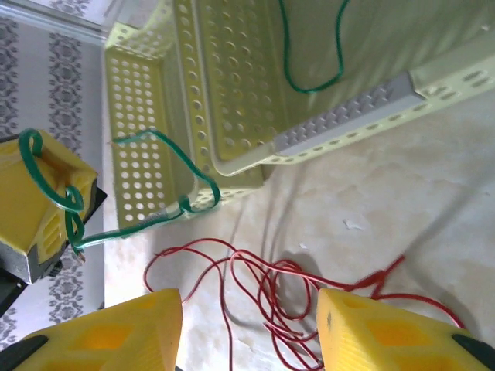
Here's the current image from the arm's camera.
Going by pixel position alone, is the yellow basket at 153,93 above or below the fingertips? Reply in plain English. In the 2D image, the yellow basket at 153,93 is above the fingertips.
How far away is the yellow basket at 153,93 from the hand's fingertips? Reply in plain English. Straight-line range from the fingertips to the yellow basket at 153,93: 44.6 cm.
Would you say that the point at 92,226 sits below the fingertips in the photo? No.
